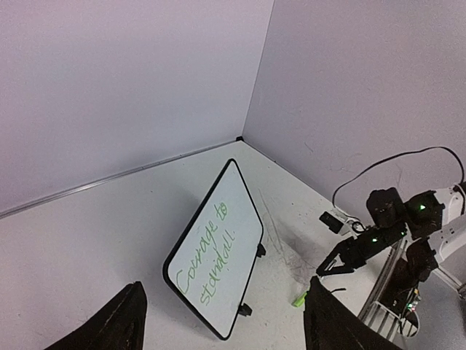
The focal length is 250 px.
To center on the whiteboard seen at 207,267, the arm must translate left.
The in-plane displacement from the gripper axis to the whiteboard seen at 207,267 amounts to 1.2 inches to the left and 7.8 inches down.
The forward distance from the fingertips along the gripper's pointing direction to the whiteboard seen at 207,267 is 7.7 inches.
